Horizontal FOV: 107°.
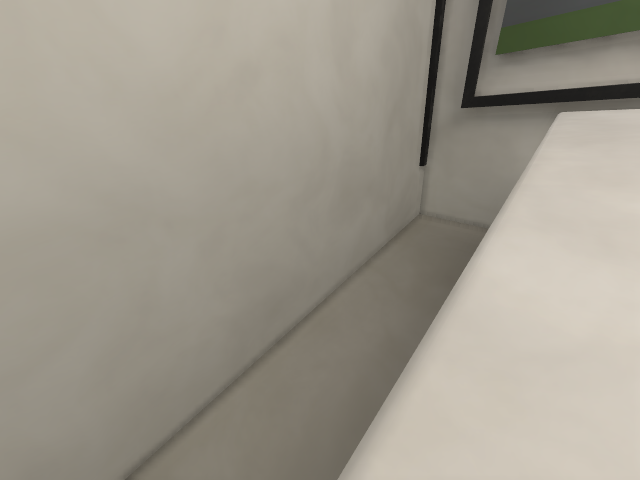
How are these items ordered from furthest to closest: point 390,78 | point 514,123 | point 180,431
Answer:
1. point 514,123
2. point 390,78
3. point 180,431

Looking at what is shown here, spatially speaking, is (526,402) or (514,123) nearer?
(526,402)

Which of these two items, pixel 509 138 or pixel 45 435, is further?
pixel 509 138

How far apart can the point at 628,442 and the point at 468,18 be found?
5.689 feet

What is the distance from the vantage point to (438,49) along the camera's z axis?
1.271 meters

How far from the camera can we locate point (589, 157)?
458 mm

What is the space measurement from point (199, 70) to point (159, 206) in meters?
0.326

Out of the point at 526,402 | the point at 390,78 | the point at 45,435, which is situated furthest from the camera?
the point at 390,78

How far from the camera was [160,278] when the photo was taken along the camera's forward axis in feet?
1.980

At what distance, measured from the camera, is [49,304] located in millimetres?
467

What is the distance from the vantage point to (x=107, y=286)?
0.528m

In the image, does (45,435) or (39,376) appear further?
(45,435)

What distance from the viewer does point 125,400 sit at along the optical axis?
0.626m

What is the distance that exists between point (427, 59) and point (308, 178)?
104.9cm

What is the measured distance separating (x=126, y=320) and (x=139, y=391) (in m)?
0.232

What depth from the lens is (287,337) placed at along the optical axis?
3.393ft

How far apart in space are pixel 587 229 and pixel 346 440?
78.5 centimetres

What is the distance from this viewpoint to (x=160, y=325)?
63.7 cm

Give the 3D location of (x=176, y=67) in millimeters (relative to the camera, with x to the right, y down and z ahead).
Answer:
(-309, -371, 507)

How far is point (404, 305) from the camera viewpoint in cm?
110.9

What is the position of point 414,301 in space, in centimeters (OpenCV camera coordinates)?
(45.0, 29.3, 112.2)

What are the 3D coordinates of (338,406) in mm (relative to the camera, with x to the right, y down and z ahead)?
(62, 554, 784)

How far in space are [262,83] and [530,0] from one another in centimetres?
125.6
